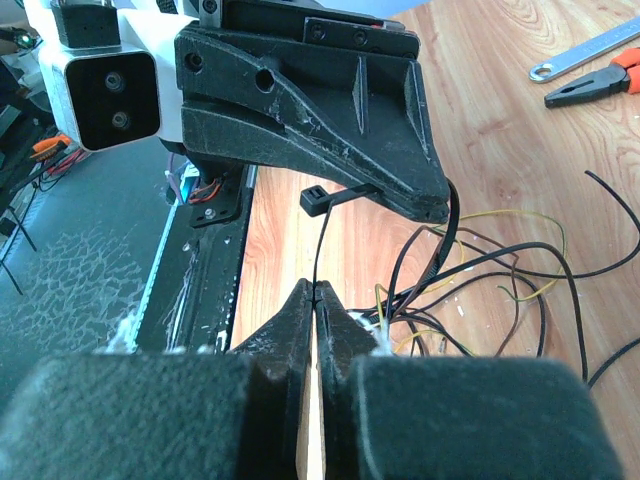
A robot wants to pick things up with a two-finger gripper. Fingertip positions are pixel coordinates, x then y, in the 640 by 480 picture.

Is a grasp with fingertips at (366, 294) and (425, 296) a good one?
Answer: Yes

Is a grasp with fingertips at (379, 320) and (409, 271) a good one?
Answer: No

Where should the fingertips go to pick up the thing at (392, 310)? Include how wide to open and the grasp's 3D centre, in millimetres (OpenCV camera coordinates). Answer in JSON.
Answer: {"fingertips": [[368, 291], [424, 293]], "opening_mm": 49, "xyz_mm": [66, 47, 331]}

